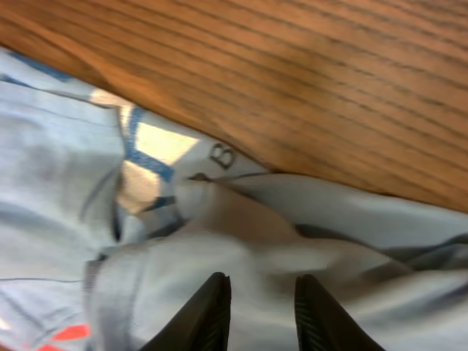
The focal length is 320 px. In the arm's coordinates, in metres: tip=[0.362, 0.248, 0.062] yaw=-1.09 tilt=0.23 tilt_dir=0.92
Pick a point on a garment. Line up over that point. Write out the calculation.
Garment: at (76, 276)
Spot straight below the gripper: (274, 220)
Offset right in the picture: about -0.098 m
Offset up in the picture: about -0.030 m
Picture right, in the arm's axes = (cos(yaw), sin(yaw)) = (cos(-1.09), sin(-1.09)) = (0.462, -0.887)
Picture up, in the arm's axes = (-sin(yaw), cos(yaw)) = (0.887, 0.462)
Move = offset right * picture right + offset up * picture up = -0.098 * (0.462, -0.887) + (-0.030) * (0.887, 0.462) = (-0.072, 0.073) m
Goal = tip + move = (0.362, 0.248) + (-0.072, 0.073) = (0.290, 0.321) m
Length of the move = sqrt((-0.072)^2 + 0.073^2) = 0.103 m
Lined up before moving (within 0.02 m)? 0.103 >= 0.02, so no
